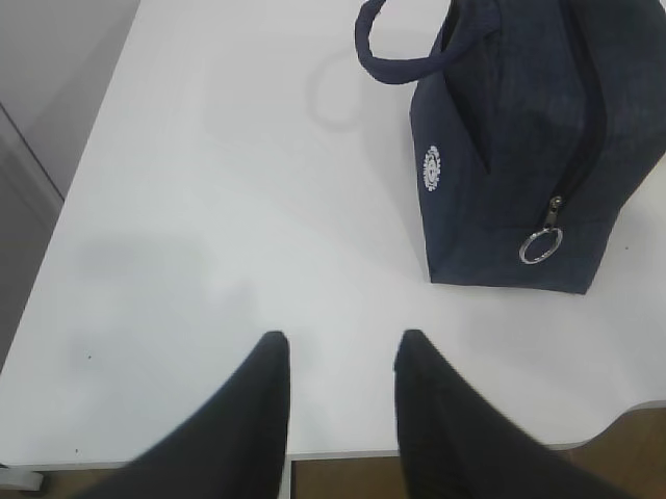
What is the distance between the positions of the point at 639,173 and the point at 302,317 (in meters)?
0.235

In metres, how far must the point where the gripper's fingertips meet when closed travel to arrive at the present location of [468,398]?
0.039

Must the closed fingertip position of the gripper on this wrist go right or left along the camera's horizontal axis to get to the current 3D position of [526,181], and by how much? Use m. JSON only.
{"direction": "right", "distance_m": 0.114}

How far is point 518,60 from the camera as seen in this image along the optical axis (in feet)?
0.947

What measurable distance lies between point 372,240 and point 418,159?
0.086 m

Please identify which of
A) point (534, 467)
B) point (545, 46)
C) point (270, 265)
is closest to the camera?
point (534, 467)

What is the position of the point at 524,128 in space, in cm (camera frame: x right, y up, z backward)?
(10.9, 5.9, -29.1)

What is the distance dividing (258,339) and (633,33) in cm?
29.8

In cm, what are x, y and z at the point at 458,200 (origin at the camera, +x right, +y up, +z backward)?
(8.5, 2.2, -34.6)

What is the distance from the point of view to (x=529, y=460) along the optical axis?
70 mm

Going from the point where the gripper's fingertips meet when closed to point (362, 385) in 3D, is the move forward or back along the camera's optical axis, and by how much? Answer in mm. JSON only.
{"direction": "forward", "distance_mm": 224}

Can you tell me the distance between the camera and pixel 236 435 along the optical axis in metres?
0.075

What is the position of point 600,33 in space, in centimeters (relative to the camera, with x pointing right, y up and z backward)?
(15.1, 11.2, -29.1)

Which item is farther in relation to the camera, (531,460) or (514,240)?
(514,240)

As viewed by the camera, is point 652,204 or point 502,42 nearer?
point 502,42

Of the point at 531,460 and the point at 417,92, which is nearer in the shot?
the point at 531,460

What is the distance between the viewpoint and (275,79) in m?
0.529

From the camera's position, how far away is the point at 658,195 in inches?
17.45

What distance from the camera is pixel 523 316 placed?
1.231 feet

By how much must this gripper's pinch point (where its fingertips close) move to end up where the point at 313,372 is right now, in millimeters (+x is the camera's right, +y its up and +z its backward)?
(-16, -60, -229)

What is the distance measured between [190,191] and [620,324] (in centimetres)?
35.2

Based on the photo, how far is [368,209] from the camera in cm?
43.1

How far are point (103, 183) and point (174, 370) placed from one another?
0.622 ft

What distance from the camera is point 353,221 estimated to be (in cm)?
42.3

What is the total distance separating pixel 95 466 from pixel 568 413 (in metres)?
0.300

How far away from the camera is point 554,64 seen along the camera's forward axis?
28.8 centimetres

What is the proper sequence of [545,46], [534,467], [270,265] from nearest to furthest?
[534,467] → [545,46] → [270,265]
